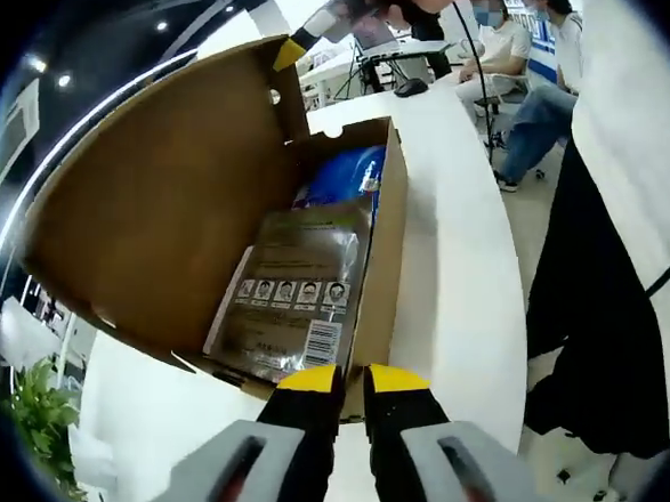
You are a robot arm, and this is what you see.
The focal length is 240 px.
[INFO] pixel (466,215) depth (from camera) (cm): 23.7
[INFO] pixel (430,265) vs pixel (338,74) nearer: pixel (430,265)
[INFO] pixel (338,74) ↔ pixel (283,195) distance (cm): 197.1
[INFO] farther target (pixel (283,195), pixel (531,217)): pixel (531,217)
